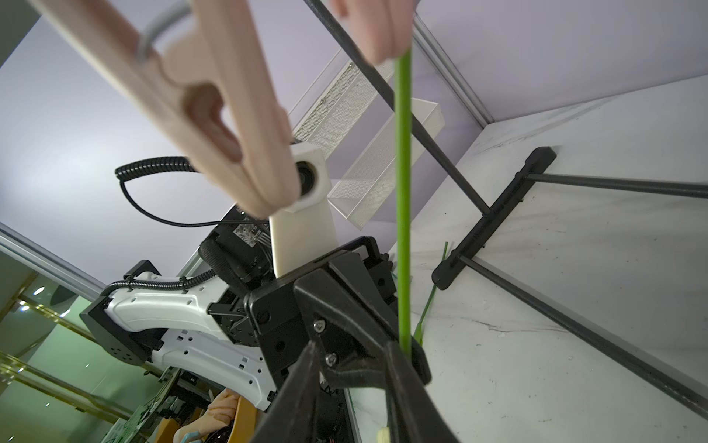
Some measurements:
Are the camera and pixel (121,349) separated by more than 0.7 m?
nope

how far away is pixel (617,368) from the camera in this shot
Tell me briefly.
Roughly 0.238 m from the viewpoint.

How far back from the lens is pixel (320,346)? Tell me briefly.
0.143 m.

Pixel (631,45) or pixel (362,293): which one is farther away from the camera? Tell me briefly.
It would be pixel (631,45).

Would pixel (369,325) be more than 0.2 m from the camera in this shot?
nope

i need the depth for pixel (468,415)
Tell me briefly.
Close to 0.310 m.

